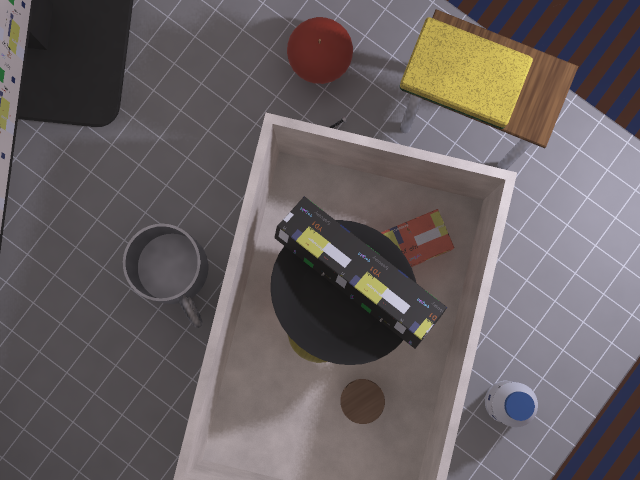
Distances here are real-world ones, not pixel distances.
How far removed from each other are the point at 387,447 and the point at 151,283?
325 mm

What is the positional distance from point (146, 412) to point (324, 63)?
0.440 m

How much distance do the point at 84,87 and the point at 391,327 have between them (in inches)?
18.24

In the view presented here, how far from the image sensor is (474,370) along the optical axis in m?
1.306

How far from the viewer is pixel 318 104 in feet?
4.381

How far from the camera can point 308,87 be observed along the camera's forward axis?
1337 mm

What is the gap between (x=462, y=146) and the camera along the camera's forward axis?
1330mm

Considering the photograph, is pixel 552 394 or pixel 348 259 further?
pixel 552 394

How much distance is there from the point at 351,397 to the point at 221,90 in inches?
15.10

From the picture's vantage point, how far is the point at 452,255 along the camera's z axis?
1315mm

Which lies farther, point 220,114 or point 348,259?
point 220,114

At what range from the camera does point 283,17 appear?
1345 millimetres

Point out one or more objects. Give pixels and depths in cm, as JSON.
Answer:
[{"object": "mug", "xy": [167, 267], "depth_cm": 131.5}, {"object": "box", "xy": [359, 272], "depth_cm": 115.7}]

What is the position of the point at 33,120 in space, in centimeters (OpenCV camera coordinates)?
(-33.1, -13.8, 133.2)

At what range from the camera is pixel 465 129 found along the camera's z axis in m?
1.331

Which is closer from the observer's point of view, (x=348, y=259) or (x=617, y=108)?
(x=348, y=259)

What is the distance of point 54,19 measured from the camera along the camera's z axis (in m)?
1.336

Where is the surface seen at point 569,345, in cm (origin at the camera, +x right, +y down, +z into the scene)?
(28.3, 12.0, 130.8)
